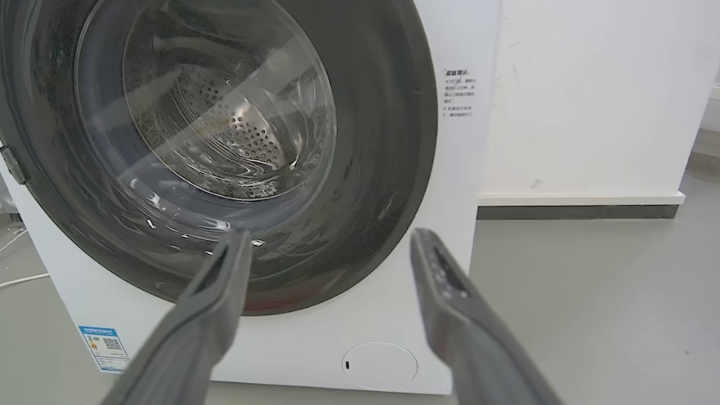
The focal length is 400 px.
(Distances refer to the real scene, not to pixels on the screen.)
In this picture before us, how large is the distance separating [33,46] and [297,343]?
498 millimetres

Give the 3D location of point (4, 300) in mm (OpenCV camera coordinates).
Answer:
(-900, 246, 910)

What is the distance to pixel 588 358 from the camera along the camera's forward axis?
739mm

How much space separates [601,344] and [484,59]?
64.0 centimetres

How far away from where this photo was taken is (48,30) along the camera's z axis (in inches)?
15.13

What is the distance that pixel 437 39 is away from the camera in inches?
15.33

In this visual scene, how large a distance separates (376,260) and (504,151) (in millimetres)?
717

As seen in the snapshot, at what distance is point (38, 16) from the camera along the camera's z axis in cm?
37.5

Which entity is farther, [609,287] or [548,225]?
[548,225]

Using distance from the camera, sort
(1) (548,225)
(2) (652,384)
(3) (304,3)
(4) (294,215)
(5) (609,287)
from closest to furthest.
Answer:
(3) (304,3), (4) (294,215), (2) (652,384), (5) (609,287), (1) (548,225)

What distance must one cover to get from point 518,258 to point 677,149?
46.1 cm

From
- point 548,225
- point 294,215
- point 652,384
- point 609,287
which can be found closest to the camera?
point 294,215

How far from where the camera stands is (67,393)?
2.189ft

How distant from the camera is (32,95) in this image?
409 mm

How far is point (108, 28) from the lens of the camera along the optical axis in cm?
40.3

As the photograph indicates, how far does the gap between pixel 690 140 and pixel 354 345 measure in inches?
37.73

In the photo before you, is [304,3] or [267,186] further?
[267,186]

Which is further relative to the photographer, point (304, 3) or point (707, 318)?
point (707, 318)

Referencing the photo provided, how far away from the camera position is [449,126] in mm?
427

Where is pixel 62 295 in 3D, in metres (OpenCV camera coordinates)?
(-0.467, 0.146, 0.578)

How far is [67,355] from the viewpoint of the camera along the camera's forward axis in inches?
29.48

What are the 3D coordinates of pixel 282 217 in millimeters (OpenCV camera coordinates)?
(-96, 18, 483)

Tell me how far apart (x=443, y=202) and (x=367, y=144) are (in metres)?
0.124
